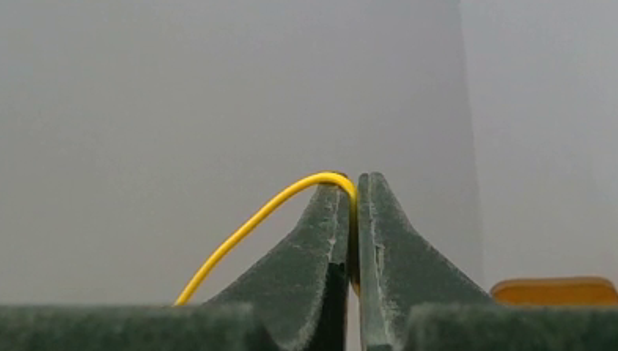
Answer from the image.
Measured from the camera, the spot at x=304, y=73 is 72.8 cm away.
From where the picture was taken, the spot at x=530, y=30 is about 62.3 cm away.
Along the camera's viewing axis, the spot at x=115, y=197 is 73.7 cm out.
